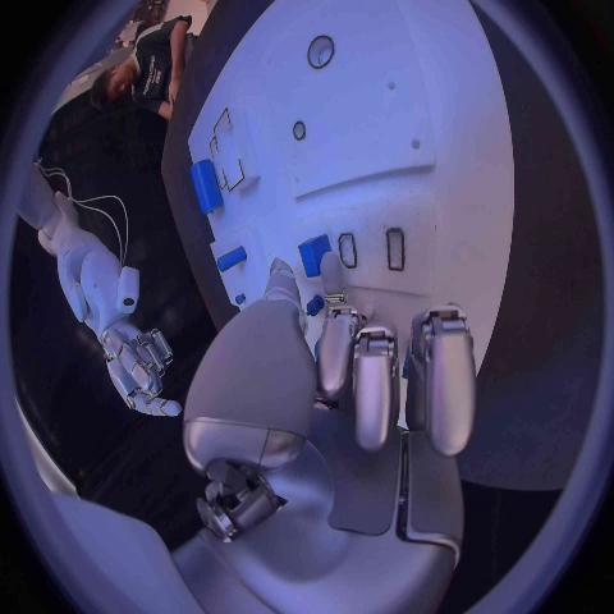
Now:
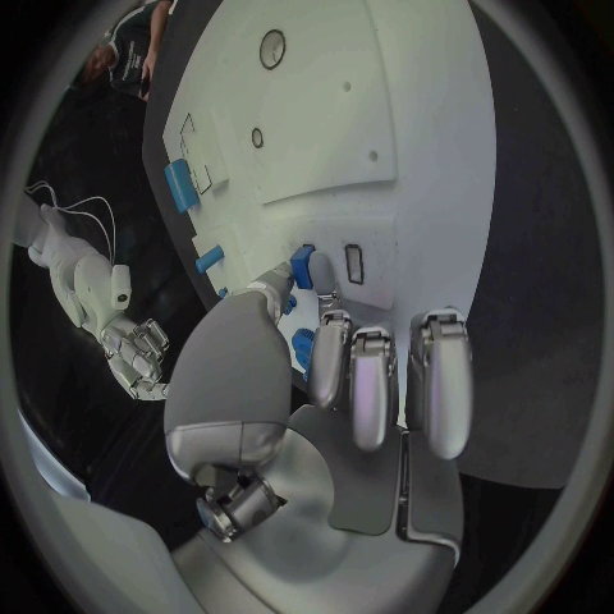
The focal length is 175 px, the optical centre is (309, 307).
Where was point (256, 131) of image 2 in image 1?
[299, 124]
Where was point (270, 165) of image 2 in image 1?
[311, 156]
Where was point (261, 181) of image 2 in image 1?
[300, 172]
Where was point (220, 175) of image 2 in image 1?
[252, 172]
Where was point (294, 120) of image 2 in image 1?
[340, 113]
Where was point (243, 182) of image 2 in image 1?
[278, 176]
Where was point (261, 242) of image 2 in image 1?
[291, 239]
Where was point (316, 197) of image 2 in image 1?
[358, 186]
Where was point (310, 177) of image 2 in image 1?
[354, 164]
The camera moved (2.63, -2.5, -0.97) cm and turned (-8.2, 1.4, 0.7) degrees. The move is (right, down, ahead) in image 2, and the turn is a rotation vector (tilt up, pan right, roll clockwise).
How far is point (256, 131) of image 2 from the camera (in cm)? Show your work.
Match in image 1: (299, 124)
Lens distortion: too large to triangulate
Depth by eye ≈ 9.9 cm
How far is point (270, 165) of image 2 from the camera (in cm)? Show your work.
Match in image 1: (311, 156)
Lens distortion: too large to triangulate
Depth by eye ≈ 11.0 cm
